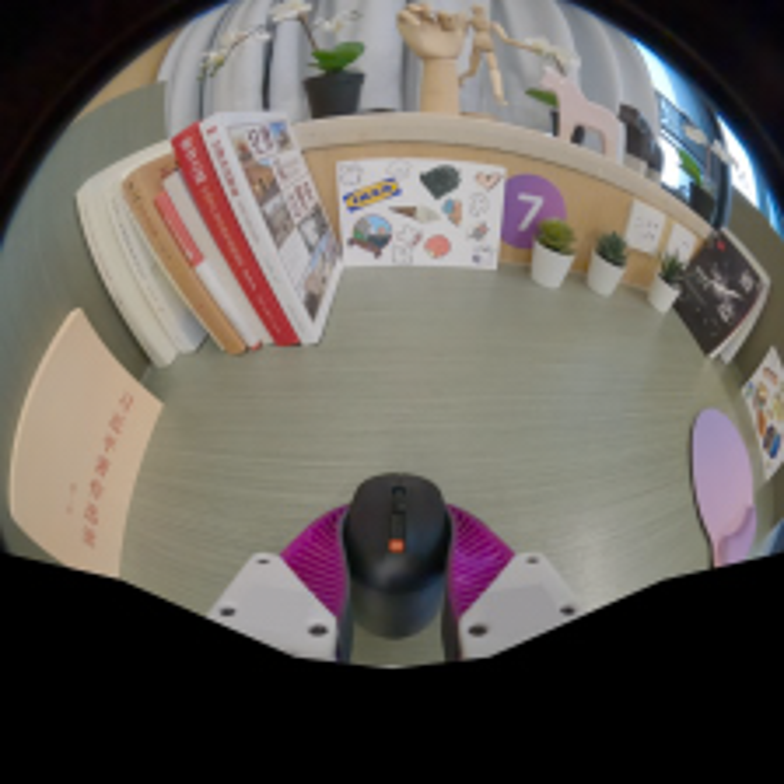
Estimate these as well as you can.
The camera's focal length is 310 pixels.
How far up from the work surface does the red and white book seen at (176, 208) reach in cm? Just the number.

18.9

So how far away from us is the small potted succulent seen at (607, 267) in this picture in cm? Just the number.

32.9

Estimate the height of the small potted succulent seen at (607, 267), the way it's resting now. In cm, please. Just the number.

9.1

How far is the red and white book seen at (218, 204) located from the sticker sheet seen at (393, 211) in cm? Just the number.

22.8

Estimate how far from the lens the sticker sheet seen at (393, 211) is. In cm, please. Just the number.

33.8

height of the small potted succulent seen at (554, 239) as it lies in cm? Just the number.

8.9

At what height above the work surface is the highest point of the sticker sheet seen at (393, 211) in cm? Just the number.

13.8

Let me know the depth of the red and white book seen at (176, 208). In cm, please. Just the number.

16.7

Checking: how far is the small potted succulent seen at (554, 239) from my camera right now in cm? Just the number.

31.7

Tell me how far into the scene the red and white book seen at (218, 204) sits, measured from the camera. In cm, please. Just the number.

17.4

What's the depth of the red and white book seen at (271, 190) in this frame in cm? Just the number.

21.0

